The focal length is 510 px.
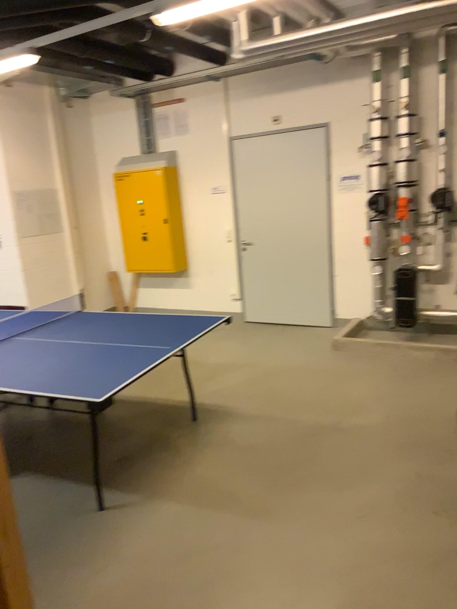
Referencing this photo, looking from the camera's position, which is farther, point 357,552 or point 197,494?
point 197,494

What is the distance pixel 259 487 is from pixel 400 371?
6.51ft

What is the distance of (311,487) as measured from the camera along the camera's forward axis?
2.78 metres

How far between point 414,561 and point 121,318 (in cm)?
248

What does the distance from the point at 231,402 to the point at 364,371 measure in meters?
1.22

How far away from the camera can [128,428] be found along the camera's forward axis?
144 inches

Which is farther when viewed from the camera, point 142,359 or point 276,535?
point 142,359

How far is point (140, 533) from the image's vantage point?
252 centimetres

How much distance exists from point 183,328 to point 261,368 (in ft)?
4.88

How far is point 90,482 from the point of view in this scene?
9.71 ft

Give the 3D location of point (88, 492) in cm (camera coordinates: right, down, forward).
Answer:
(-79, 111, 288)

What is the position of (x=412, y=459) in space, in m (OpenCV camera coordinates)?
(1.08, 0.95, 2.97)

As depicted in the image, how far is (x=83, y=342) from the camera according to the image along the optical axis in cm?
326

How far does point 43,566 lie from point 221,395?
203 centimetres

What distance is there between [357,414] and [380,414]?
6.4 inches

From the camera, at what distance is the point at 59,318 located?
392 centimetres

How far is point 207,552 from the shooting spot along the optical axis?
7.72 ft

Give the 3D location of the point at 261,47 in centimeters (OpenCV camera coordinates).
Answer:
(28, -203, 411)

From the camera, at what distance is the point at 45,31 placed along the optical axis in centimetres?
385

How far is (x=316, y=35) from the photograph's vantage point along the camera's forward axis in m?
3.85

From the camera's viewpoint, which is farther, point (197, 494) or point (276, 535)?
point (197, 494)

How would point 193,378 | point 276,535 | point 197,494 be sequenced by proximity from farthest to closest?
point 193,378
point 197,494
point 276,535

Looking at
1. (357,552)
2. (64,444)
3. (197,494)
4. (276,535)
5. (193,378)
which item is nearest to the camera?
(357,552)
